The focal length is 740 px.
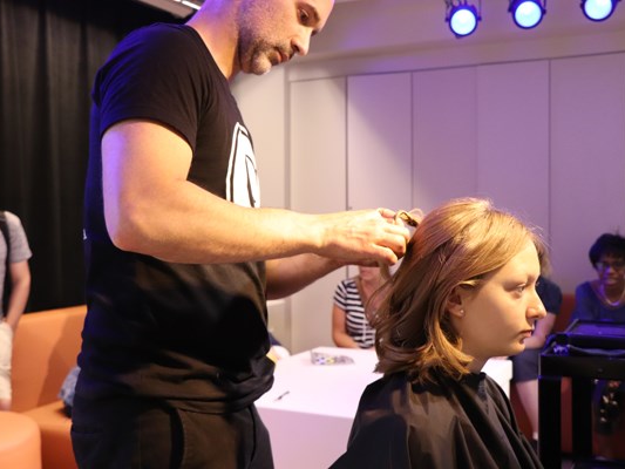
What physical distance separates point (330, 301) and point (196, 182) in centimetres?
440

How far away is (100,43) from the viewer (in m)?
4.75

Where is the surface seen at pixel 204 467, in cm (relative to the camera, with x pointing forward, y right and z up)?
(114, -17, -36)

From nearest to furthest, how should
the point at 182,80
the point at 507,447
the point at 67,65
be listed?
the point at 182,80 < the point at 507,447 < the point at 67,65

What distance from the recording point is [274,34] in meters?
1.25

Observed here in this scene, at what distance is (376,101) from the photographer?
5.30 m

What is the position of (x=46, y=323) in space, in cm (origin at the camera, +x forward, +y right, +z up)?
(382, -137, -46)

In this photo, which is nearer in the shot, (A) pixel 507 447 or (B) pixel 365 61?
(A) pixel 507 447

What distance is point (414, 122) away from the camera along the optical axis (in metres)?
5.19

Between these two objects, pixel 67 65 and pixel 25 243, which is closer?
pixel 25 243

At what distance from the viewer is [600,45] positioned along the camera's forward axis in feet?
15.1

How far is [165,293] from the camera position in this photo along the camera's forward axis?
3.64 feet

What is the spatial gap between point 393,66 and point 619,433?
113 inches

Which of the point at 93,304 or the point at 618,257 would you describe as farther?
the point at 618,257

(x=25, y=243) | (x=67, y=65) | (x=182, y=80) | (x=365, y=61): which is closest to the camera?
(x=182, y=80)

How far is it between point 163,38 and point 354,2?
13.8 feet

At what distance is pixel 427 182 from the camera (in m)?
5.16

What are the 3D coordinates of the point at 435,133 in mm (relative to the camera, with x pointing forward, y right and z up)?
(5135, 855, 704)

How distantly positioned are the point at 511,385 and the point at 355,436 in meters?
3.02

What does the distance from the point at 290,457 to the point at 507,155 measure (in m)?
3.19

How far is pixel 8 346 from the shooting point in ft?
11.4

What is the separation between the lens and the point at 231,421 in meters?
1.20

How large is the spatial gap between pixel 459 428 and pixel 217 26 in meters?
0.82
